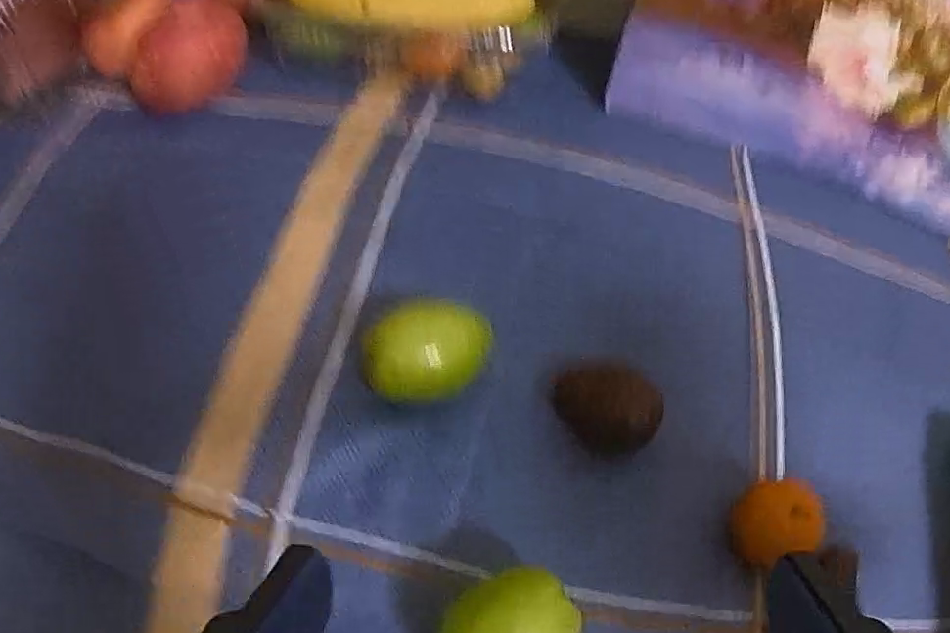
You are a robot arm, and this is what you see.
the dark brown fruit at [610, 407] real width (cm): 4.4
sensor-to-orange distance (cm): 21.5
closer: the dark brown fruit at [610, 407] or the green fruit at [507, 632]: green fruit
